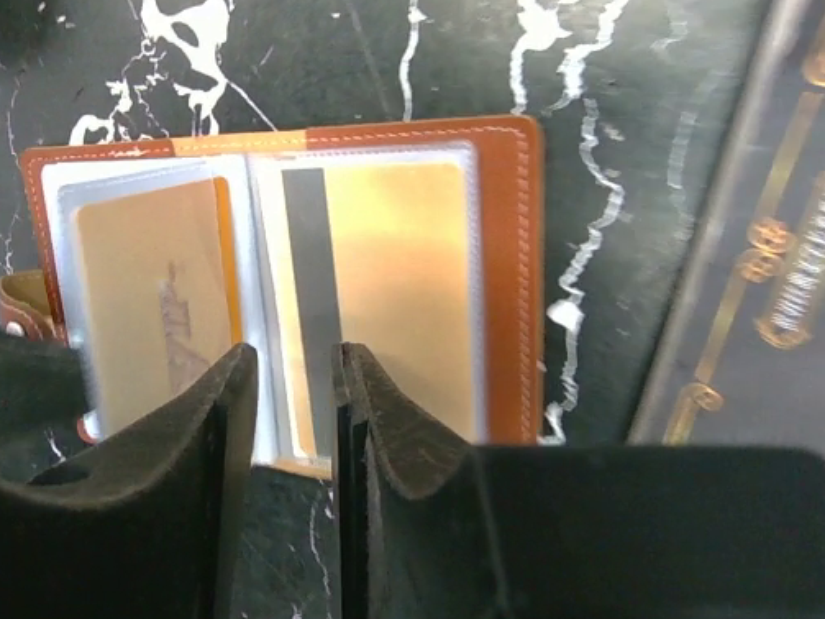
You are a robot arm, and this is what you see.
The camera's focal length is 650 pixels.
Operator: How much lateral travel brings the tool tip in line with the dark book?
Robot: right by 10.2 cm
